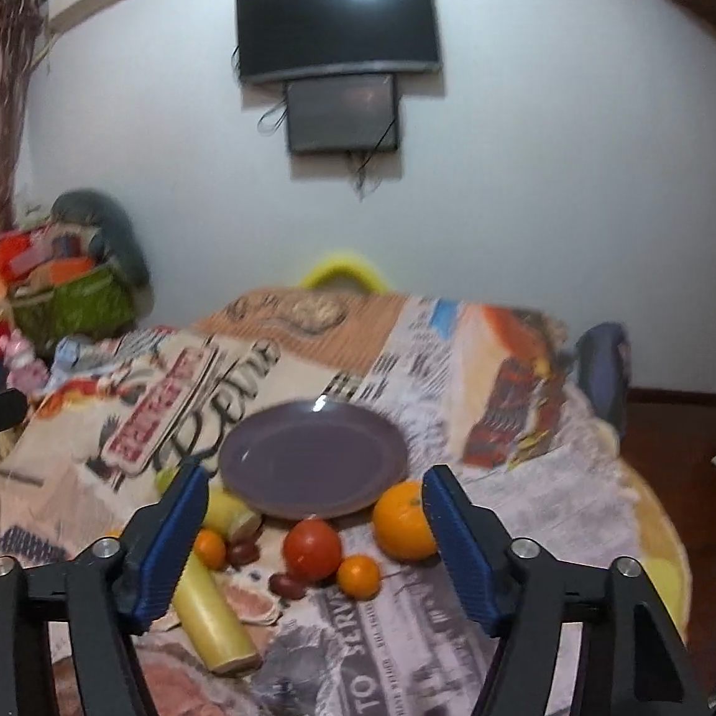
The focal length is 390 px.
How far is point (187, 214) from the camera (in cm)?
145.3
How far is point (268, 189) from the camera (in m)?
1.343
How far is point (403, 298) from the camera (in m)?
0.739
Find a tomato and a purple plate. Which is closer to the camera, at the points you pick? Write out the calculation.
Tomato: at (312, 550), depth: about 26.1 cm
Purple plate: at (312, 457), depth: about 39.5 cm
Comparison: 26.1 < 39.5
Closer: tomato
